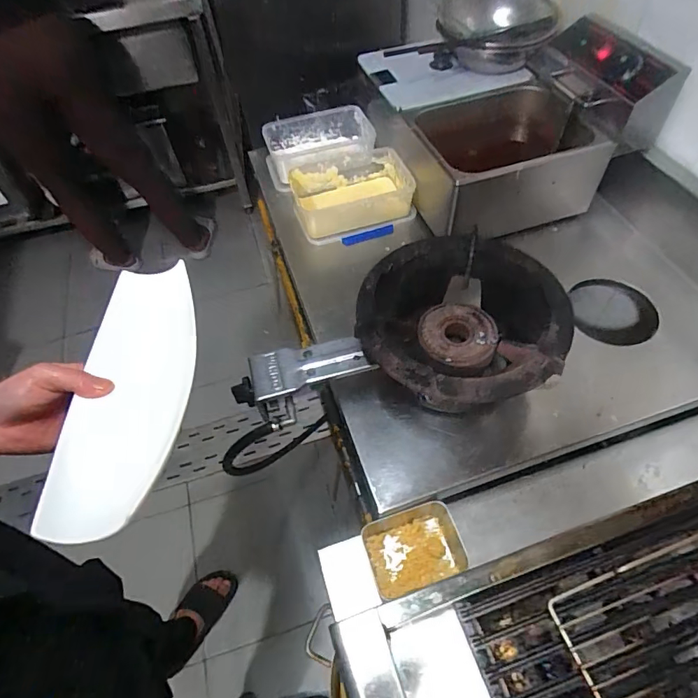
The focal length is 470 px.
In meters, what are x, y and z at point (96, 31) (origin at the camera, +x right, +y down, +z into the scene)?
(-0.811, -1.020, 1.496)

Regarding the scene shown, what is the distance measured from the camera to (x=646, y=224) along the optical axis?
3.062ft

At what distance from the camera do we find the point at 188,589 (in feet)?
4.198

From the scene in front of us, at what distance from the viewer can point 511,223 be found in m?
0.950

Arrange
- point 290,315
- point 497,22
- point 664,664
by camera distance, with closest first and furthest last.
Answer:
1. point 664,664
2. point 497,22
3. point 290,315

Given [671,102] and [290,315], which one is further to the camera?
[290,315]

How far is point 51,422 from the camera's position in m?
0.411

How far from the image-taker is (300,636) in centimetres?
118.2

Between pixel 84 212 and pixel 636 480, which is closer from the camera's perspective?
pixel 636 480

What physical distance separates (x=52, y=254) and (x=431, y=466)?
6.546 feet

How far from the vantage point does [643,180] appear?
0.911 meters

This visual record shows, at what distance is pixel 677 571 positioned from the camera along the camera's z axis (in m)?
0.441

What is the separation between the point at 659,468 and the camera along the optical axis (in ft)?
2.553

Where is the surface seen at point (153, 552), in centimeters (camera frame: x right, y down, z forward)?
(-56.4, 58.9, 134.3)

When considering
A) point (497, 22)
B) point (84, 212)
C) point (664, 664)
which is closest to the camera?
point (664, 664)

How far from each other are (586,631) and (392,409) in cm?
40.6

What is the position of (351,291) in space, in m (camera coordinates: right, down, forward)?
(0.006, -0.132, 1.062)

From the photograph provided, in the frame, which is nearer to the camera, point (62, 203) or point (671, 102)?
point (671, 102)

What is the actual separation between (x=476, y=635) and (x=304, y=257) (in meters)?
0.816

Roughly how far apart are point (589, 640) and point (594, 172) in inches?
31.80

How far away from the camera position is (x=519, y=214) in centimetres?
93.2

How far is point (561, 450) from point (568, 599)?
0.320m

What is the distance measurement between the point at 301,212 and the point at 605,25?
2.241ft
